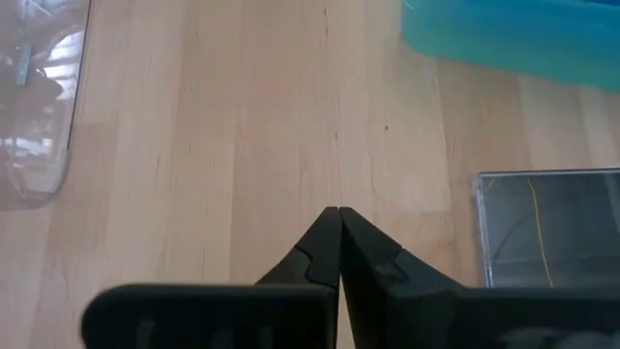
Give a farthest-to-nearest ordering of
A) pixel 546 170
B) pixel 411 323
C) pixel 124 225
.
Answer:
pixel 124 225 → pixel 546 170 → pixel 411 323

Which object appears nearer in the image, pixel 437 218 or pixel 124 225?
pixel 437 218

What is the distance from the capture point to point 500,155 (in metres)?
0.187

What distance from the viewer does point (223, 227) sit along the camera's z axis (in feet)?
0.669

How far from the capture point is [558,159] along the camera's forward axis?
0.181m

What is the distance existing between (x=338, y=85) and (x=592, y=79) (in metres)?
0.152

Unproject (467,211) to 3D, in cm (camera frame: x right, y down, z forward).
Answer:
(9.4, 2.3, 18.3)

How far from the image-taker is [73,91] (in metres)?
0.246

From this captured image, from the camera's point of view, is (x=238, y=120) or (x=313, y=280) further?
(x=238, y=120)

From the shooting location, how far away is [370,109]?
0.673ft

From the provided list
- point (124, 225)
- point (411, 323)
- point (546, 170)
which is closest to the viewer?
point (411, 323)

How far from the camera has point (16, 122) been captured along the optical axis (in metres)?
0.248

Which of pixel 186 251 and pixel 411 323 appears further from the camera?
pixel 186 251

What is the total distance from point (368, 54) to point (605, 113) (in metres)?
0.145

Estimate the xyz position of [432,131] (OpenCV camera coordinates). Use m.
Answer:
(0.079, -0.026, 0.196)

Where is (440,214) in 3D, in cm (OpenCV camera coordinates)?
(7.9, 2.5, 18.5)

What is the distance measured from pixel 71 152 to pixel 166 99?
8.4cm

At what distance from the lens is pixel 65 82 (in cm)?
24.9

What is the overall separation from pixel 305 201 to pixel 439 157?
8.7 cm

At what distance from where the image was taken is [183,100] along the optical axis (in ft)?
0.751

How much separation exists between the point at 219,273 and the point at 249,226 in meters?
0.035

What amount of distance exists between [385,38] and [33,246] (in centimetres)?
29.0

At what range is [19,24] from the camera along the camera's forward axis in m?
0.269
